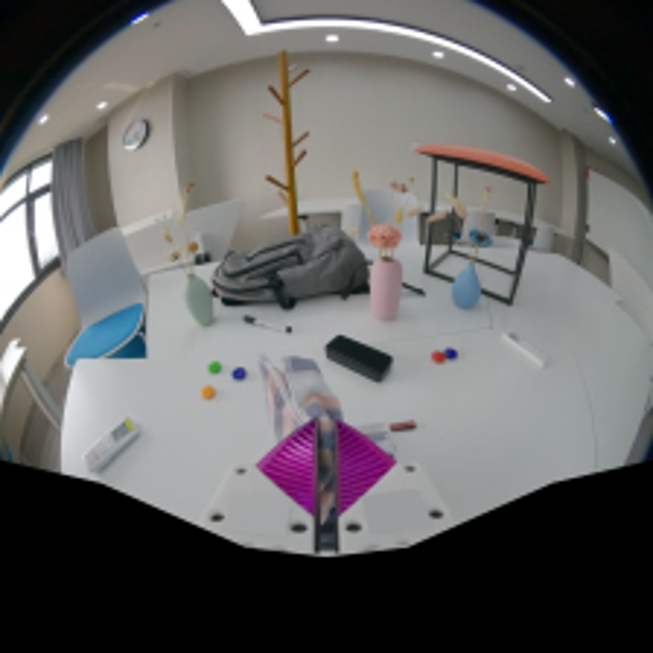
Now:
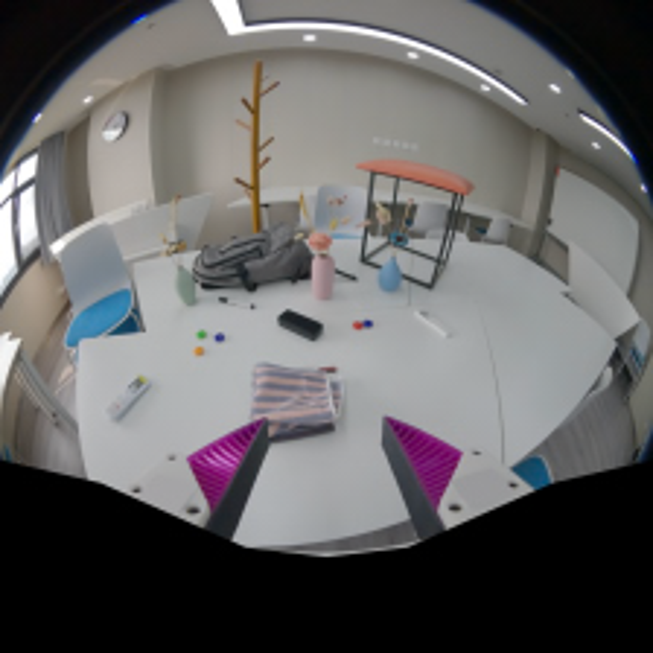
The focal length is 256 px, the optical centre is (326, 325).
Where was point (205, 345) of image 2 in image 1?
[218, 384]
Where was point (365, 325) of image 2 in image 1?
[448, 355]
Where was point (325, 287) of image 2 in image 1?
[388, 303]
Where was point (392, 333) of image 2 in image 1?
[482, 366]
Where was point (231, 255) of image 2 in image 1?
[261, 261]
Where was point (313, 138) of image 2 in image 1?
[349, 145]
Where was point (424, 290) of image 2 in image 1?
[502, 306]
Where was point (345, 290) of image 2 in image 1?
[412, 307]
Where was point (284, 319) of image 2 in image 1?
[334, 349]
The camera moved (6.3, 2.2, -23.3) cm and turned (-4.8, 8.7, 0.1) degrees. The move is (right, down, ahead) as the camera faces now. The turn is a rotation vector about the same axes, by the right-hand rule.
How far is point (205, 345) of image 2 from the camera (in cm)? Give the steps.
Match in image 1: (218, 384)
Lens distortion: too large to triangulate
Depth by eye ≈ 67.7 cm
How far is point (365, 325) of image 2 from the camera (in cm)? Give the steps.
Match in image 1: (448, 355)
Lens distortion: too large to triangulate
Depth by eye ≈ 77.0 cm
